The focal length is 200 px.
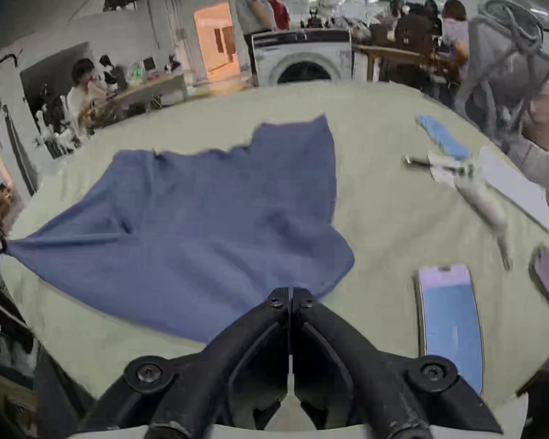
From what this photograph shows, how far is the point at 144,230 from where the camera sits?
26.7 cm

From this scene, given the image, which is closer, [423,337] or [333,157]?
[423,337]

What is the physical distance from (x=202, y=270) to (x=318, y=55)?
4.120ft

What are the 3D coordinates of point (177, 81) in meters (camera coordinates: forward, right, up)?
(0.979, -0.625, 0.835)

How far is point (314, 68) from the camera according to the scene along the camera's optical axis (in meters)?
0.974

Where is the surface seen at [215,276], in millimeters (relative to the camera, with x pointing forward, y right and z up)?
(198, -60, -59)

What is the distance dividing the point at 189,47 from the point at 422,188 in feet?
22.097

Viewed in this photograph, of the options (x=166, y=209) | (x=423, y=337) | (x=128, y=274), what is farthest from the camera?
(x=166, y=209)

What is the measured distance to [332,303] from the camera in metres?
0.179

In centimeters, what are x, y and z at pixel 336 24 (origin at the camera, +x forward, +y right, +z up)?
(91.7, 40.8, 135.2)

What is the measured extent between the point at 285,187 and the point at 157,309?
225mm

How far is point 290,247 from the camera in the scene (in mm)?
221

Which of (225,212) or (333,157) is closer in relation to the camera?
(225,212)

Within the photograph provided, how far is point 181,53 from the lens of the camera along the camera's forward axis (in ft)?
13.212

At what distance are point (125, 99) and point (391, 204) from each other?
1.572 m

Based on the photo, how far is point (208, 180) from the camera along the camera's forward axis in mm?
322

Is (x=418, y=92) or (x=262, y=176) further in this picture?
(x=418, y=92)

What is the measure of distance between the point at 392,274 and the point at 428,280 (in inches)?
1.56

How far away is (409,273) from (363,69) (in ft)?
4.257

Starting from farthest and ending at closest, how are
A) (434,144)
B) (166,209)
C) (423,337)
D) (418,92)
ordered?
(418,92) > (434,144) > (166,209) > (423,337)

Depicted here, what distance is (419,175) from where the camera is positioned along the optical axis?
0.271 metres

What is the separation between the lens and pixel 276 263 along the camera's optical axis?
20.5 centimetres

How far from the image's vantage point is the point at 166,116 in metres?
0.754
